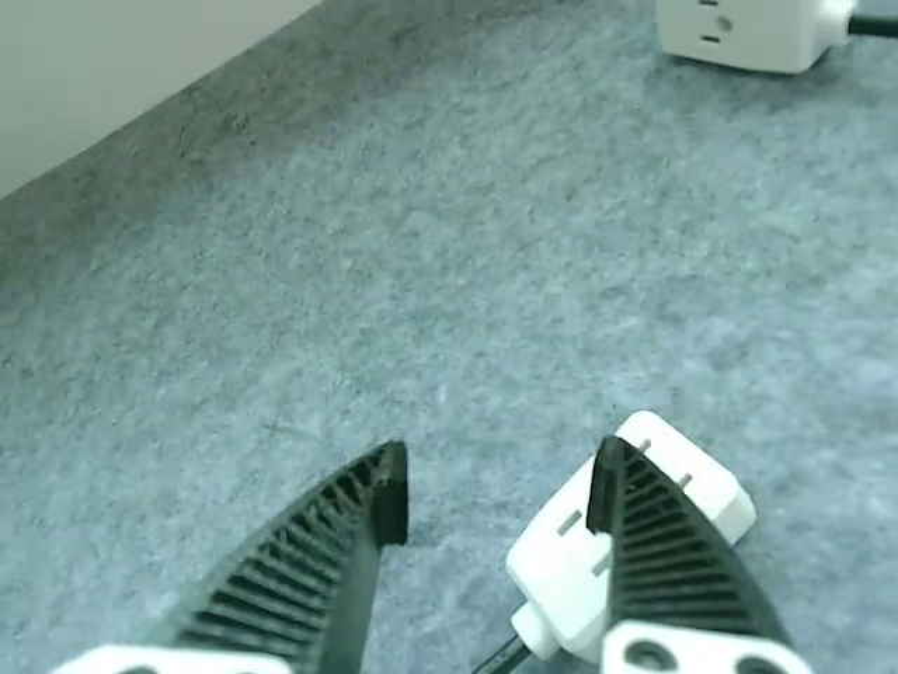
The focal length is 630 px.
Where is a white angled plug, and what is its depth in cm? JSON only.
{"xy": [768, 35], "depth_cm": 18.1}
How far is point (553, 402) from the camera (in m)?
0.178
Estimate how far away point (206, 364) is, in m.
0.266
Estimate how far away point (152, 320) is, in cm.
30.1
